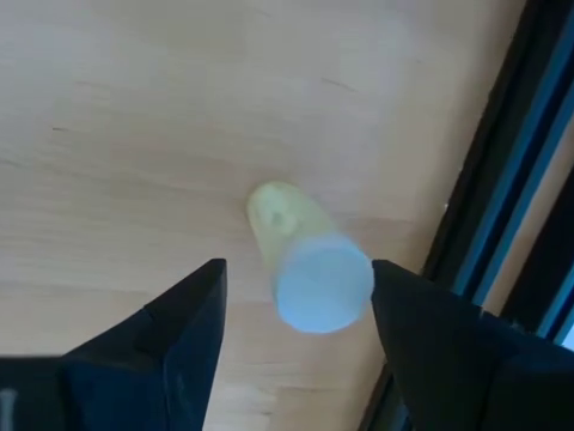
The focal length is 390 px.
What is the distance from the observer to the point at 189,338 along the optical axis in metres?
0.070

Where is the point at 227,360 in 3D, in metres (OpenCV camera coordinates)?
(-0.027, 0.065, 0.173)

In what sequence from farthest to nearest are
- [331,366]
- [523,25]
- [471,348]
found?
[331,366] → [523,25] → [471,348]

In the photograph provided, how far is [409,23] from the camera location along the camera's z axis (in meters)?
0.134

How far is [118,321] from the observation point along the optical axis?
0.153m

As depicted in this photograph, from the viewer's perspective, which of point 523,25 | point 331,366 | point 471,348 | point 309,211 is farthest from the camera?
point 331,366

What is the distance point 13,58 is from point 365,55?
0.369ft

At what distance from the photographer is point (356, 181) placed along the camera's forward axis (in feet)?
0.500

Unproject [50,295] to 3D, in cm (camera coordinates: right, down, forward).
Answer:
(-9.0, 3.0, 14.2)

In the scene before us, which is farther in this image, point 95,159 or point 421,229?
point 421,229

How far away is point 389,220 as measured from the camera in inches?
6.41

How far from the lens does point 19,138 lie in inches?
4.67

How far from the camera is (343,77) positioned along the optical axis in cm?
13.6

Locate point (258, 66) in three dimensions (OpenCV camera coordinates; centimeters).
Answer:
(-0.9, -5.0, 12.8)

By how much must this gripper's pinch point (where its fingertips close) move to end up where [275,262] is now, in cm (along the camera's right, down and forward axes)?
(-0.6, -0.5, -1.0)

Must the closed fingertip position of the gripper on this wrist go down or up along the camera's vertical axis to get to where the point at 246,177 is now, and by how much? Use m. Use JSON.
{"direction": "up", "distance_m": 0.031}

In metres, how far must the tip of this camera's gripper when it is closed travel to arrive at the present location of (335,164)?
0.054

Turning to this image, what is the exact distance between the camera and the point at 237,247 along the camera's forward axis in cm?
15.2

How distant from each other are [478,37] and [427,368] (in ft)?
0.394

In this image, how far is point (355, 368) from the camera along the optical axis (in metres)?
0.191

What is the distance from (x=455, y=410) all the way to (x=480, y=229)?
10.0 cm

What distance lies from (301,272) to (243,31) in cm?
8.0

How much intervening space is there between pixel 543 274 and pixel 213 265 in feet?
0.510

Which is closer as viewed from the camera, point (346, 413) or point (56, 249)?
point (56, 249)

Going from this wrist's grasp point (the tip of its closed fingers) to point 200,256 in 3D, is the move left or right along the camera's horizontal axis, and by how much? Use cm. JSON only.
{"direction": "left", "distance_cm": 3.7}

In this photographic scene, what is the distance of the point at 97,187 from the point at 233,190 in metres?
0.048

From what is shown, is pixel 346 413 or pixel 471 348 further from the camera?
pixel 346 413
